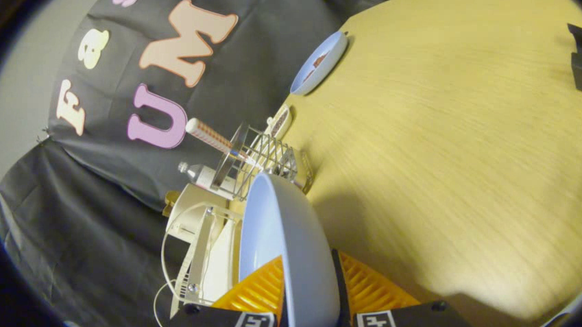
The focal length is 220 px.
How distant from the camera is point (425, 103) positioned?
0.566 feet

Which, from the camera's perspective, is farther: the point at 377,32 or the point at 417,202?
the point at 377,32

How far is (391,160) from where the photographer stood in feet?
0.603

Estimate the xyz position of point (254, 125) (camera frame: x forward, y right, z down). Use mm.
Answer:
(942, -158, -187)

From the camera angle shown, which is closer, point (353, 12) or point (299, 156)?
point (299, 156)

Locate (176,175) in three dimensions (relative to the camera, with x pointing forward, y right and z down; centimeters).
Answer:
(104.6, -58.9, 6.5)

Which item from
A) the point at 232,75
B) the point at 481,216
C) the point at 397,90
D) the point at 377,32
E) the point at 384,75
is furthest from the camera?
the point at 232,75

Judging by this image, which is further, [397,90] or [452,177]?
[397,90]

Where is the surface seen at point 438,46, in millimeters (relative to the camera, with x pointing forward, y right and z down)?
(179, 160, -154)

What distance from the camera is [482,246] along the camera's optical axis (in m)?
0.080

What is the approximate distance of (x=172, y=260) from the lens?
0.854 meters

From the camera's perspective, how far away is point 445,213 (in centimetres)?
11.5

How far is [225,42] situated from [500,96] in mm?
884

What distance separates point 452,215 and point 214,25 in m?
0.951

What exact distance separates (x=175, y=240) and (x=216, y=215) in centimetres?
75.7

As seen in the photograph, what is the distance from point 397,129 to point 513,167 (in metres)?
0.122

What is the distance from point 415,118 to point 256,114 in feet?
2.623

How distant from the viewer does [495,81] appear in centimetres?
10.6

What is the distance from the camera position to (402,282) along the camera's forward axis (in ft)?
0.373

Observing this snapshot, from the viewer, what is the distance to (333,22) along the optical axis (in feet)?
2.132

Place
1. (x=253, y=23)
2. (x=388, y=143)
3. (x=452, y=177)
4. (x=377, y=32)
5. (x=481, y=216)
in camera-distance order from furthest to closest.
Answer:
(x=253, y=23) > (x=377, y=32) > (x=388, y=143) > (x=452, y=177) > (x=481, y=216)

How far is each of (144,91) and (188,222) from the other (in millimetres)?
709

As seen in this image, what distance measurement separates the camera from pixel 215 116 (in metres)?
0.907
